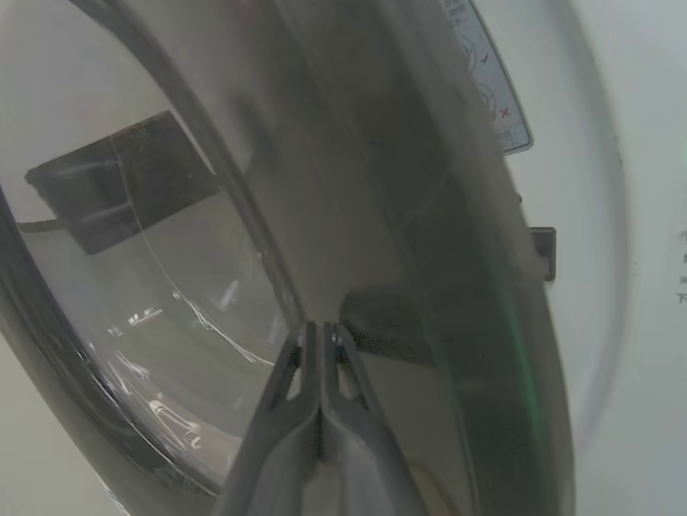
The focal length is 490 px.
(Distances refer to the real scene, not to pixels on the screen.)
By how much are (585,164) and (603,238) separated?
2.9 cm

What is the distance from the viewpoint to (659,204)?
167mm

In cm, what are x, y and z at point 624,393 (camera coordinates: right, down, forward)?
(11.4, 5.5, 20.0)

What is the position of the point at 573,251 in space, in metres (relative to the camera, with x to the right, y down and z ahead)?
(0.089, -0.002, 0.195)

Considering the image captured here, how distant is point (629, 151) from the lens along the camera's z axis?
170 mm

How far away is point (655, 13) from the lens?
14.3 cm

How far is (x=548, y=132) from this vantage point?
182 mm

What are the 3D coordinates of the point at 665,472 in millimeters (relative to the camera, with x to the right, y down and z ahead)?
(131, 87, 196)

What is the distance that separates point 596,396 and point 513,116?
0.122 metres

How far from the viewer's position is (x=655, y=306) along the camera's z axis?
0.594 ft

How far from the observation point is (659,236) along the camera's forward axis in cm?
17.1

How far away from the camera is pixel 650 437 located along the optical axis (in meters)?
0.196

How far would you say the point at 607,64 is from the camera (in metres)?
0.163

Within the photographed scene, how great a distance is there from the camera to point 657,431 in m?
0.193

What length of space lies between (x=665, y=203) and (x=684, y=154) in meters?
0.017
